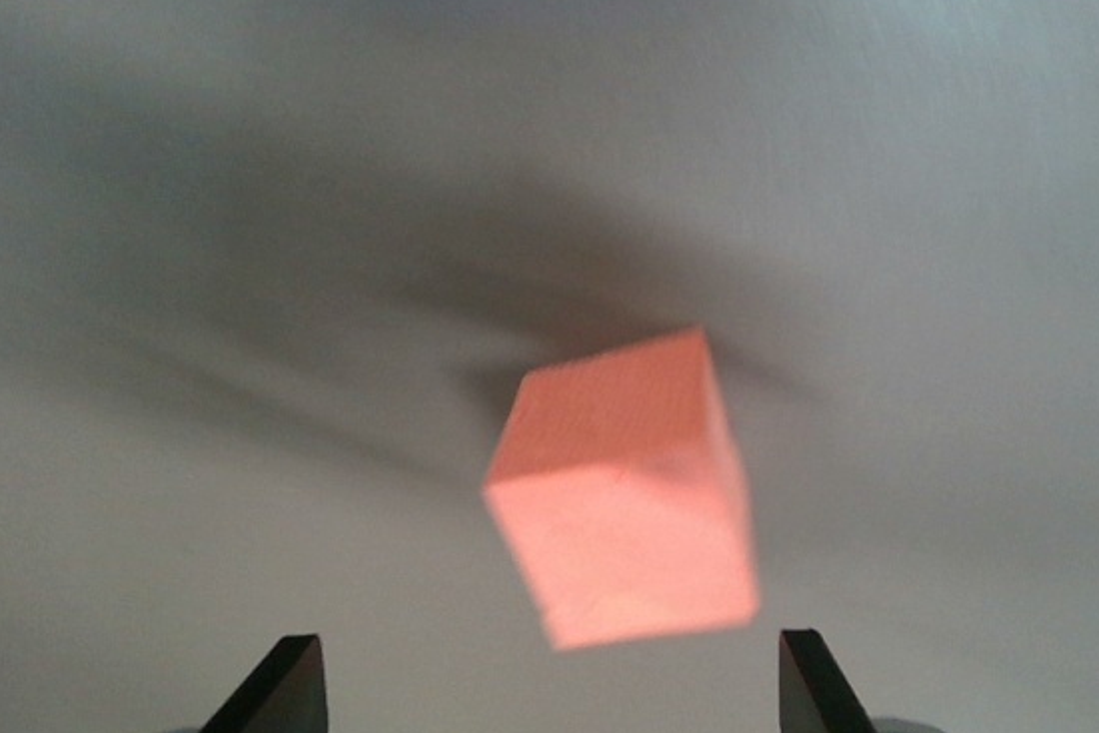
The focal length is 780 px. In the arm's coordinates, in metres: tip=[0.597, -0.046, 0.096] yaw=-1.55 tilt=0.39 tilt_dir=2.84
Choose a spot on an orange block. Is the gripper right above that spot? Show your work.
Orange block: at (614, 486)
Going straight down, the gripper lands at: (582, 515)
Error right in the picture ~ 0.008 m
Error up in the picture ~ 0.010 m
Picture right, in the arm's axes = (cos(yaw), sin(yaw)) = (cos(-1.55), sin(-1.55)) = (0.021, -1.000)
Picture up, in the arm's axes = (-sin(yaw), cos(yaw)) = (1.000, 0.021)
Move = error right * picture right + error up * picture up = 0.008 * (0.021, -1.000) + 0.010 * (1.000, 0.021) = (0.010, -0.008) m
Goal = tip + move = (0.597, -0.046) + (0.010, -0.008) = (0.607, -0.054) m
Length of the move = sqrt(0.010**2 + (-0.008)**2) = 0.013 m
Lined up (within 0.02 m)? 0.013 < 0.02, so yes
